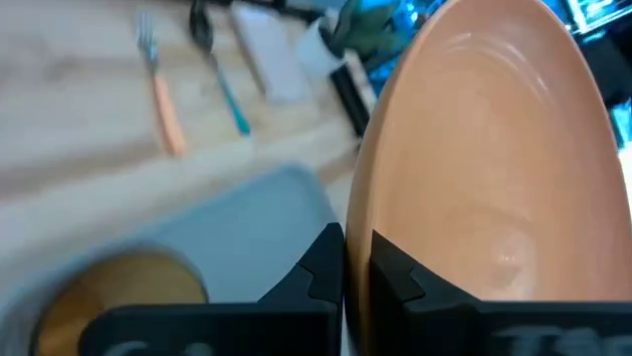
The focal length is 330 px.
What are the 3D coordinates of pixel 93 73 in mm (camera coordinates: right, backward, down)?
(-237, -346, -111)

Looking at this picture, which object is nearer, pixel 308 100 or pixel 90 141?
pixel 90 141

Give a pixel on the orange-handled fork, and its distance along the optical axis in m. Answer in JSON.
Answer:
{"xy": [163, 93], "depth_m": 0.399}

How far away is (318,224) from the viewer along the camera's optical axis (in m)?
0.546

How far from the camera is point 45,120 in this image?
299 mm

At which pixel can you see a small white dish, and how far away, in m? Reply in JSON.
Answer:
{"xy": [268, 57], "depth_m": 0.581}

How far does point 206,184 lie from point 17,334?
221mm

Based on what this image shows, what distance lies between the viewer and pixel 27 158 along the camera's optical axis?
0.919ft

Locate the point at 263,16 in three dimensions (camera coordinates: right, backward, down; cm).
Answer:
(-9.8, -60.8, -30.1)

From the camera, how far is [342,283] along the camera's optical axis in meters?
0.067

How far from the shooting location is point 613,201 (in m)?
0.185

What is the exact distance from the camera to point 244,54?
1.808 feet

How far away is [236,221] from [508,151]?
1.104 feet

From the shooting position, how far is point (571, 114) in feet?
0.590

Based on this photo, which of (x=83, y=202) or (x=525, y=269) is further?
(x=83, y=202)

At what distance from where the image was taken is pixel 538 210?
0.171 metres

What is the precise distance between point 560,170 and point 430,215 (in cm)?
10.4

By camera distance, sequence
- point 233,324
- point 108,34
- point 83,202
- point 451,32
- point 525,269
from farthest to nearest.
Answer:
point 108,34, point 83,202, point 525,269, point 451,32, point 233,324

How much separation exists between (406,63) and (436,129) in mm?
44
